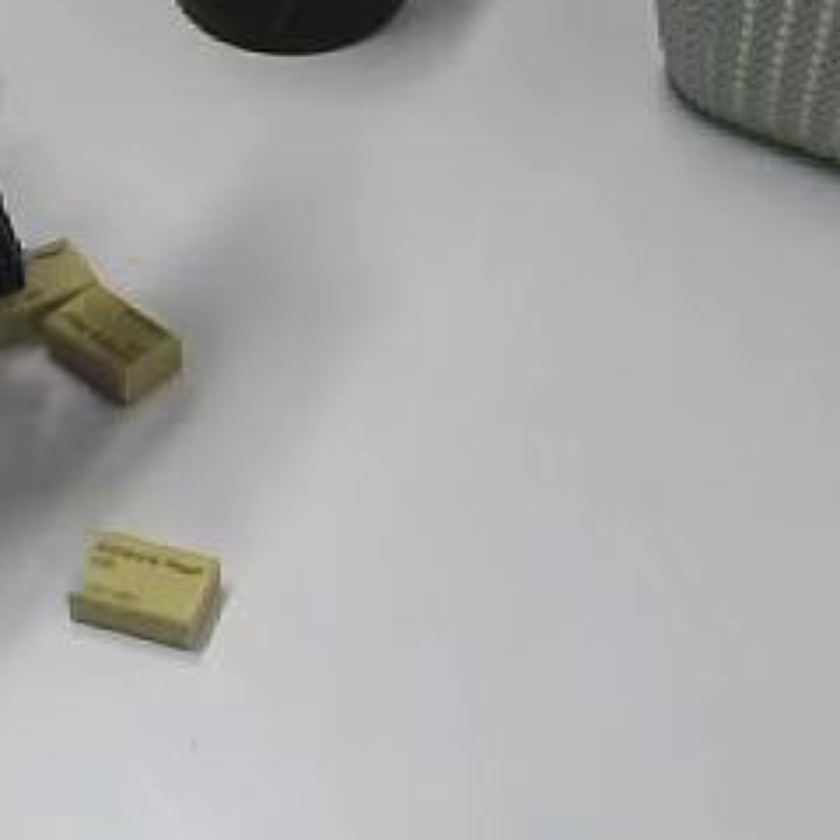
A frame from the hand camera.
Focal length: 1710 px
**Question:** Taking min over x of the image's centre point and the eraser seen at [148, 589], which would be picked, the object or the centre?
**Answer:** The object

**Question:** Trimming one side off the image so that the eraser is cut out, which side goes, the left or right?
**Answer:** Left

